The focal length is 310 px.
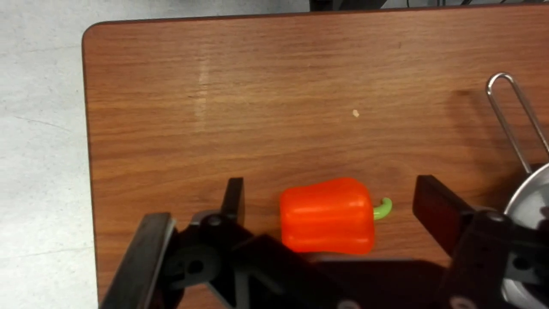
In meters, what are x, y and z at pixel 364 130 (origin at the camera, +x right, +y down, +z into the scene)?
(0.065, -0.017, 0.226)

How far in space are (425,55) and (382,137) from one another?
68 millimetres

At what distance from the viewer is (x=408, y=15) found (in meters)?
0.23

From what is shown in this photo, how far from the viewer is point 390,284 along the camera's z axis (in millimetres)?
86

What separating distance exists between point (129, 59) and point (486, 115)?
0.26 meters

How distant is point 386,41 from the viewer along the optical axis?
22.7 cm

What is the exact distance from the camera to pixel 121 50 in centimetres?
21.7

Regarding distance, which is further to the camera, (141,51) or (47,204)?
(47,204)

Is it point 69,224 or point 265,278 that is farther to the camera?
point 69,224

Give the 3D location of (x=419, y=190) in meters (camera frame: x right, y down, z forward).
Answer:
(0.073, 0.018, 0.158)

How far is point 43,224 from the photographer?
35.37 inches

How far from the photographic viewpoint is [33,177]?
89.8 centimetres

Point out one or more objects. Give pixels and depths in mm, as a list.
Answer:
- bench (257, 86): 222 mm

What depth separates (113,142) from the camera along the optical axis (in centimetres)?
21.7

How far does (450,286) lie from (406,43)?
198mm

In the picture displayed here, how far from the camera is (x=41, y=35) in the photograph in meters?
0.90

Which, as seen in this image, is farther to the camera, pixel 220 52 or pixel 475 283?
pixel 220 52

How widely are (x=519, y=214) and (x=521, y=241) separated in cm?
14.7
